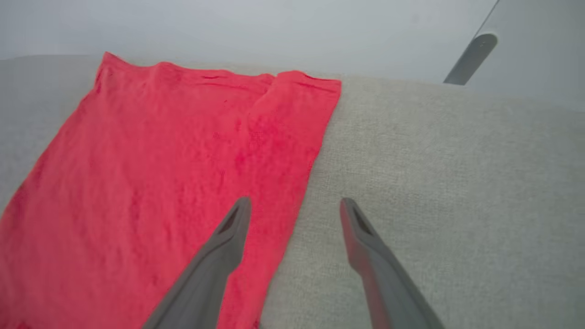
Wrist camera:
Prompt: What distance separates pixel (530, 226) from the camera (inches)?
Response: The camera is separated from pixel (530, 226) by 8.0 inches.

Prompt: I'd like the distance from the camera to pixel (223, 183). Give it in inches.
Response: Pixel (223, 183) has a depth from the camera of 9.3 inches.

Prompt: Are the camera and pixel (399, 136) separated by more than 7 inches?
Response: Yes

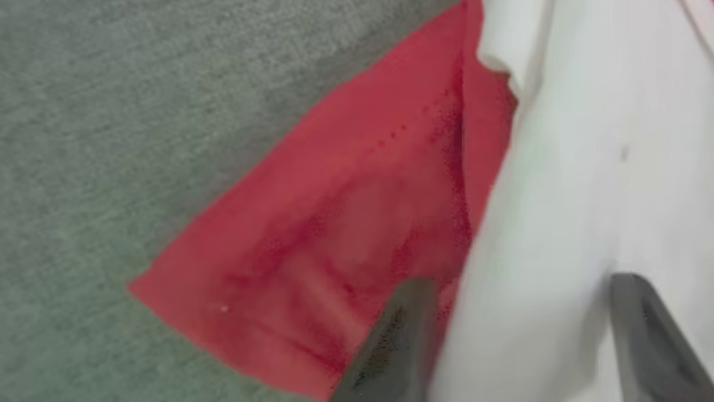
Prompt: What distance separates pixel (307, 188) from the camera (inches)?
Response: The camera is separated from pixel (307, 188) by 4.8 inches.

Prompt: I'd like the distance from the camera to pixel (326, 242). Give it in inches.
Response: Pixel (326, 242) has a depth from the camera of 5.0 inches.

Prompt: Are the camera and pixel (364, 34) separated by more than 2 inches?
Response: Yes

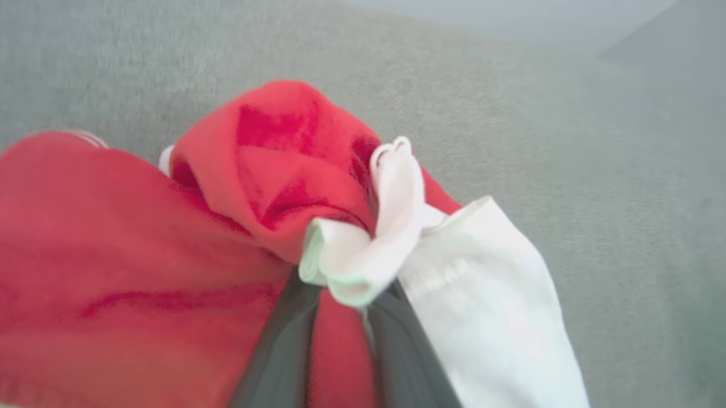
Prompt: What distance separates pixel (582, 292) from the camera (inches)?
Response: The camera is separated from pixel (582, 292) by 8.2 inches.

Prompt: I'd like the distance from the camera to pixel (455, 51). Give it in inches.
Response: Pixel (455, 51) has a depth from the camera of 9.4 inches.

Prompt: Are the camera and pixel (526, 139) separated by more than 20 inches?
Response: No

